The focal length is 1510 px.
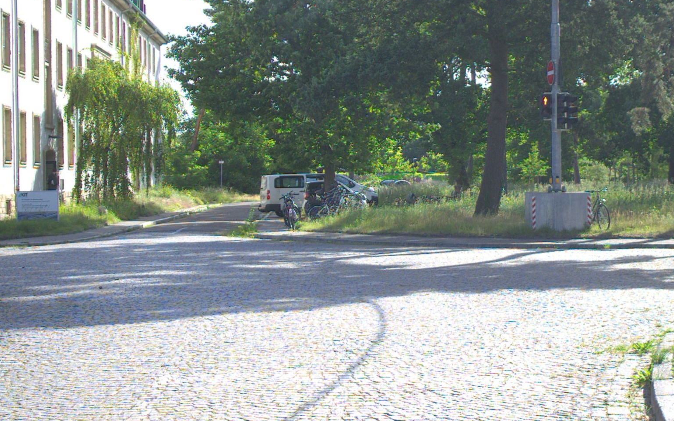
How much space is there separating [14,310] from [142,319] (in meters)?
2.47

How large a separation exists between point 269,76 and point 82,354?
43.4m

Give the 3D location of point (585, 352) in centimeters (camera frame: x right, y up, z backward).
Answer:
(222, -126, -1347)

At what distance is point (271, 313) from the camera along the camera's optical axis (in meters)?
16.7

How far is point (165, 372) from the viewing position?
470 inches

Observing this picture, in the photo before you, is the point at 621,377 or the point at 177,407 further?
the point at 621,377

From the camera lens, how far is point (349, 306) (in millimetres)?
17843

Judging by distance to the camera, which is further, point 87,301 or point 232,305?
point 87,301

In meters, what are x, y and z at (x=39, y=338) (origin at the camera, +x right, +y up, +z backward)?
(-2.90, -1.24, -14.75)

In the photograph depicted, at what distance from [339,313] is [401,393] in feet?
19.9

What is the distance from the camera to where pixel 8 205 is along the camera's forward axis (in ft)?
174

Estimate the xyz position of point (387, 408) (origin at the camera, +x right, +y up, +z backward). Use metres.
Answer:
(0.34, -1.30, -9.98)

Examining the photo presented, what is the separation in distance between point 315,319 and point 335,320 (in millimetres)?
213

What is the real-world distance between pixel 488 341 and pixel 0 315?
20.8ft

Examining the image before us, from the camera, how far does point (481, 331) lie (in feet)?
49.1

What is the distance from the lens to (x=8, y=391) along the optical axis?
36.8ft

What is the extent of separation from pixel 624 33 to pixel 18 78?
25.1m

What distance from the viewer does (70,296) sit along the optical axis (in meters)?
19.8

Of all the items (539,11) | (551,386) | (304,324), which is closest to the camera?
(551,386)

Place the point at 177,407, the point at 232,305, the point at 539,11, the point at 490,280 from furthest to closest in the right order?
the point at 539,11 > the point at 490,280 > the point at 232,305 > the point at 177,407

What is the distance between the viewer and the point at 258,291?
20.1 metres

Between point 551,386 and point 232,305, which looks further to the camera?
point 232,305

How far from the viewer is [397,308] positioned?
17476 millimetres
